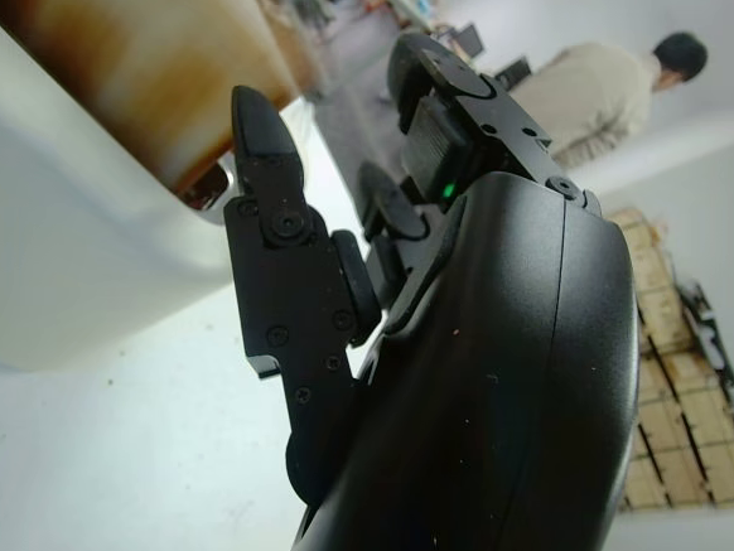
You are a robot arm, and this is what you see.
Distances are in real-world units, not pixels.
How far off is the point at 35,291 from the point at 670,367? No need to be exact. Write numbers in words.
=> Three hundred thirty centimetres.
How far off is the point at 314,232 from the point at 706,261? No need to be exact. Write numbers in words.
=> Three hundred forty-six centimetres.
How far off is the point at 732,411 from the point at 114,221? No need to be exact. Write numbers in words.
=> Three hundred fifty-one centimetres.
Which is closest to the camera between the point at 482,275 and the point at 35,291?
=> The point at 482,275.
